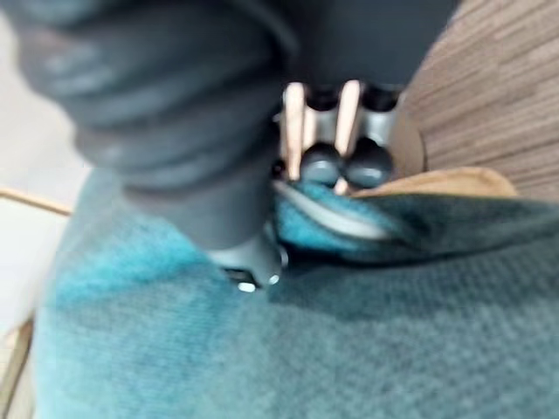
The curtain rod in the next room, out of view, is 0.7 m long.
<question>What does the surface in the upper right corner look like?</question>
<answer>Brownish-grey wood grain</answer>
<question>Let me know the depth of the blue cloth near (368, 332).</question>
<answer>7.9cm.</answer>
<question>Does the camera see point (44, 363) from a shorter distance than point (401, 196)? (yes/no)</question>
<answer>No.</answer>
<question>In this picture, how far from the camera is point (530, 34)?</question>
<answer>61.7cm.</answer>
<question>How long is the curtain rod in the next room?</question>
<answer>0.7 m</answer>
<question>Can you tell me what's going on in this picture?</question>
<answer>A blurry close-up shows dark robotic gripper parts, one with a ribbed covering, over a large piece of teal fabric.</answer>
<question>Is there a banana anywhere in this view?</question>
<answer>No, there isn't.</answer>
